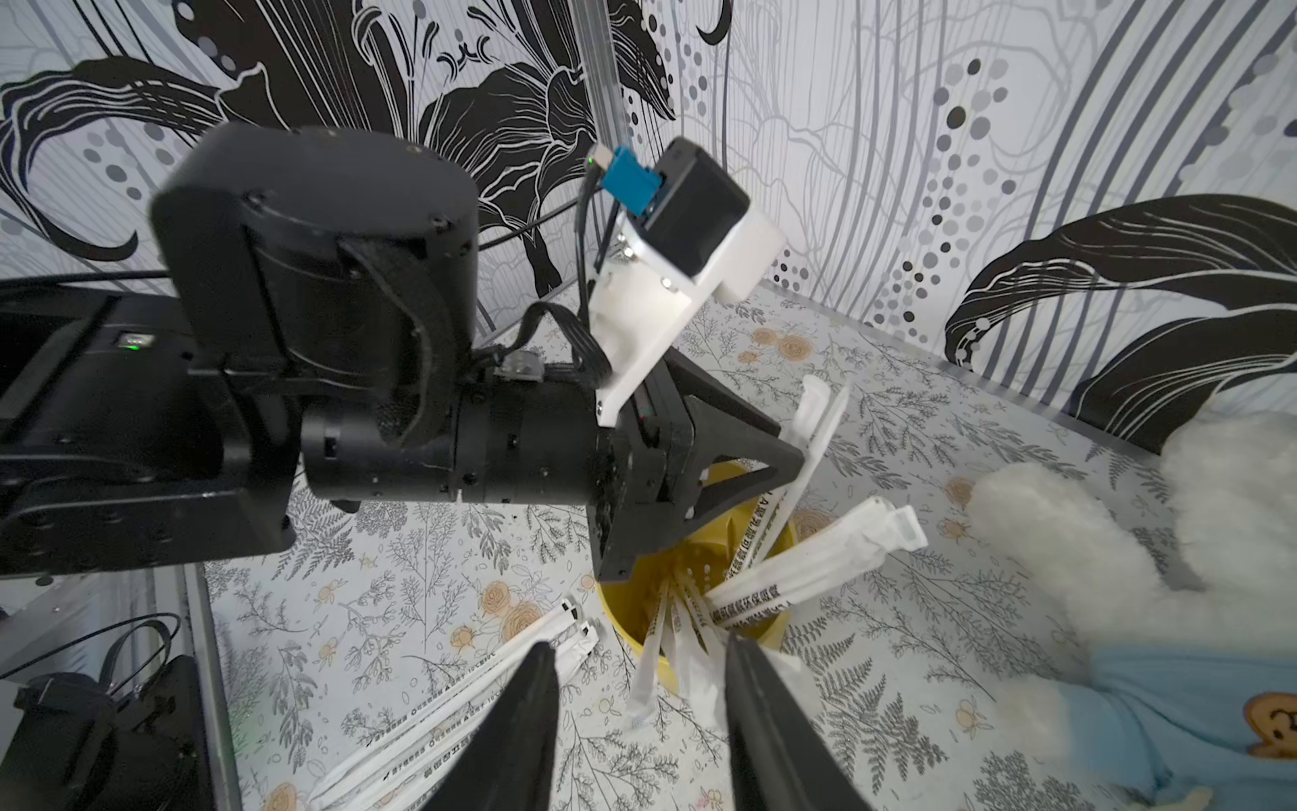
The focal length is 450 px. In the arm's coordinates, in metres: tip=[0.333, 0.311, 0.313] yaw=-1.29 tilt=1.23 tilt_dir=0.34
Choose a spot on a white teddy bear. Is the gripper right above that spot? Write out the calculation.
White teddy bear: at (1177, 724)
Where the gripper would land: (713, 805)
Offset right in the picture ≈ 0.253 m
Offset up in the picture ≈ 0.025 m
Picture right, in the arm's axes = (cos(yaw), sin(yaw)) = (cos(-1.29), sin(-1.29)) = (0.277, -0.961)
Picture up, in the arm's axes = (-sin(yaw), cos(yaw)) = (0.961, 0.277)
Move = offset right × picture right + offset up × picture up = 0.253 × (0.277, -0.961) + 0.025 × (0.961, 0.277) = (0.094, -0.236) m
Goal = tip + move = (0.333, 0.311) + (0.094, -0.236) = (0.427, 0.075) m
Distance to move = √(0.094² + (-0.236)²) = 0.254 m
Lined up (within 0.02 m)? 0.254 ≥ 0.02, so no
